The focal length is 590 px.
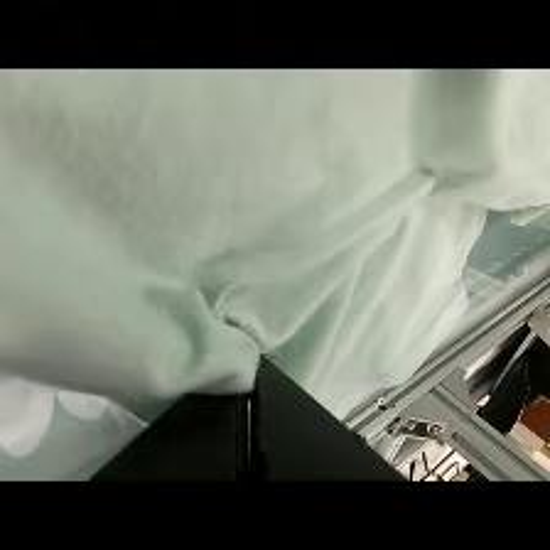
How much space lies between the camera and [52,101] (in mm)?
100

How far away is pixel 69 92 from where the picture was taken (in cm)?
10.1

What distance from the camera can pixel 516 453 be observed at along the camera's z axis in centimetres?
36.8

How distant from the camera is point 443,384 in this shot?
398 mm

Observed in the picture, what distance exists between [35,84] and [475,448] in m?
0.357

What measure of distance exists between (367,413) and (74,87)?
294 mm

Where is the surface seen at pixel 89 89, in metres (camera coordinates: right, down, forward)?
(-0.029, -0.034, 0.103)

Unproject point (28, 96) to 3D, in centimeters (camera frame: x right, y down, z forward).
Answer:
(-3.8, -3.1, 9.7)

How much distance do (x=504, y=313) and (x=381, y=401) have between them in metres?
0.155

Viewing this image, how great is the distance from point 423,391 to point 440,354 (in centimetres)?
3.5

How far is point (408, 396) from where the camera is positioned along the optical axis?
1.230ft

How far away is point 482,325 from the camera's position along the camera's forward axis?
0.436 metres

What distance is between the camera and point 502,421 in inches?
23.19

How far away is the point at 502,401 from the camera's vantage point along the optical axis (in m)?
0.594

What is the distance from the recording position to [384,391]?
363 millimetres

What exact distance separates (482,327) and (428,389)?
0.269 feet

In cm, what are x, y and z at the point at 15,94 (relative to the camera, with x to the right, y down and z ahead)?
(-3.9, -3.1, 9.6)
